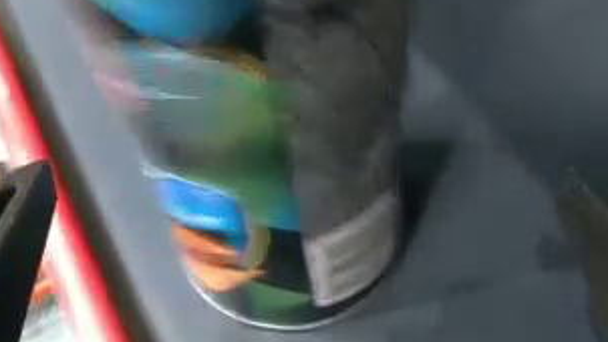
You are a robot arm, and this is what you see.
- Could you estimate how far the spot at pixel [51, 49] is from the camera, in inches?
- roughly 10.7 in
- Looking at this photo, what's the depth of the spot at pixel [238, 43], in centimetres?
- roughly 10.8 cm
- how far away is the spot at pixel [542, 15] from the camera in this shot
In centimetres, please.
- roughly 26.8 cm
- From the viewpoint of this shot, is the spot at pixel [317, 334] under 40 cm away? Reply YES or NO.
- YES
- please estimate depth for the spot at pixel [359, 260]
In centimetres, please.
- roughly 17.1 cm
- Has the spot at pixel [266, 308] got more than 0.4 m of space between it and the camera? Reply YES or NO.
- NO
